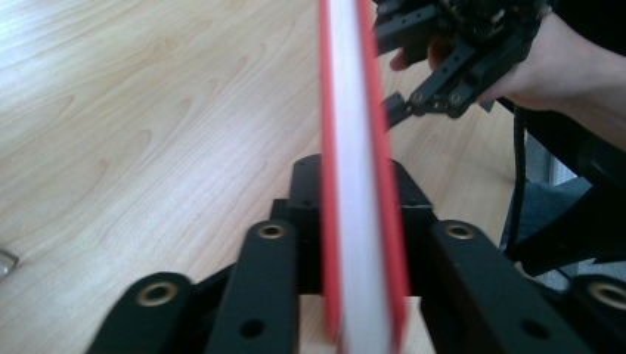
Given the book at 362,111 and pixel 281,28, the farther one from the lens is pixel 281,28.
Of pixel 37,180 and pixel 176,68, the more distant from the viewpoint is pixel 176,68.
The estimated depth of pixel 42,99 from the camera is 25.6 cm.
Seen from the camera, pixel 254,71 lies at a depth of 34.6 cm.
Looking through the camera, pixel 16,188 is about 22.5 cm away.
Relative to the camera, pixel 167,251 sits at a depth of 24.2 cm.
